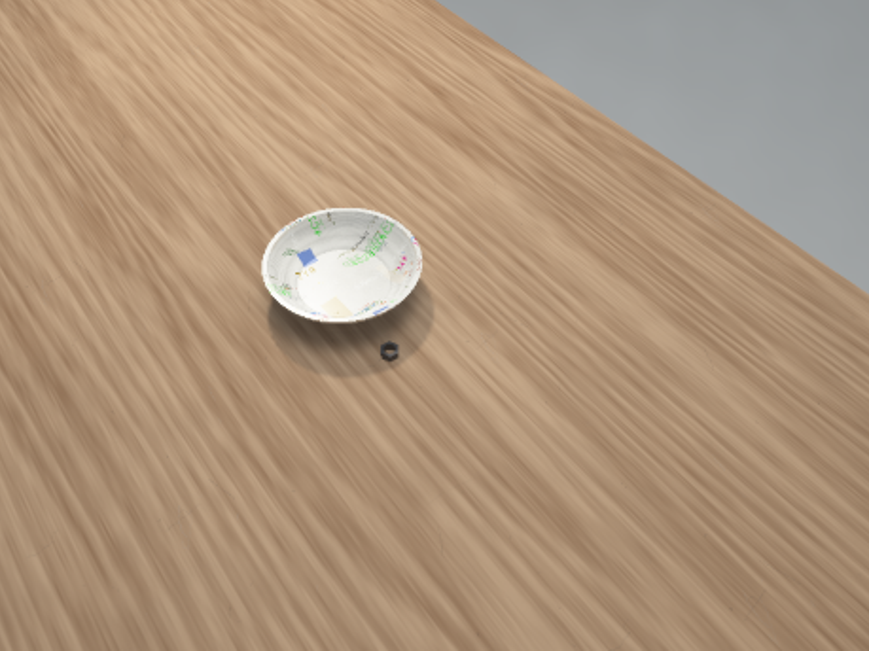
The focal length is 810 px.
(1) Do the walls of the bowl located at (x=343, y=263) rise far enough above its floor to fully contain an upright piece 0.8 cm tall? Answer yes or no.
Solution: yes
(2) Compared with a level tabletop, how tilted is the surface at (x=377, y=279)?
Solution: ~0 degrees
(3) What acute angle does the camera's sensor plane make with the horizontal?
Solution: ~40 degrees
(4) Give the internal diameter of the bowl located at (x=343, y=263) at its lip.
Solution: ~8.5 cm
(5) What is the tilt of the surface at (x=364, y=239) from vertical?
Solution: ~48 degrees
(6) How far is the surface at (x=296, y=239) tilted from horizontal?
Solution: ~50 degrees
